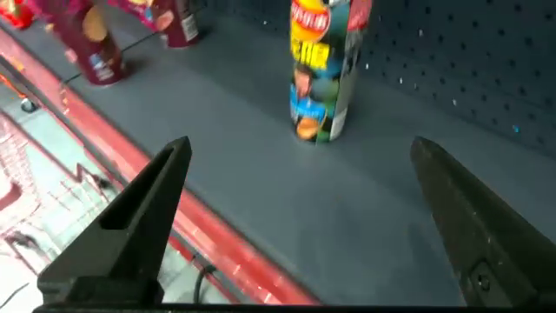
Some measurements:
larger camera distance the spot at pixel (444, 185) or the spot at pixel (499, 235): the spot at pixel (444, 185)
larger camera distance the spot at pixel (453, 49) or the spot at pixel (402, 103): the spot at pixel (402, 103)
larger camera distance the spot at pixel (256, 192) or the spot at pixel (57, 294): the spot at pixel (256, 192)
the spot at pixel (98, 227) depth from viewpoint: 0.078 m
